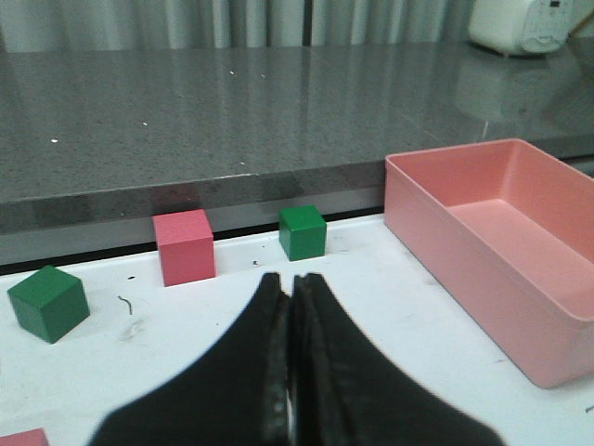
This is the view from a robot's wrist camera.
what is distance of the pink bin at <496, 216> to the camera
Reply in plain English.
The distance from the camera to the pink bin at <496, 216> is 69.2 centimetres.

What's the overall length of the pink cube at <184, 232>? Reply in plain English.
The span of the pink cube at <184, 232> along its longest direction is 8.2 centimetres.

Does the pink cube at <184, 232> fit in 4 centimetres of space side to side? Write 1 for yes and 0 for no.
0

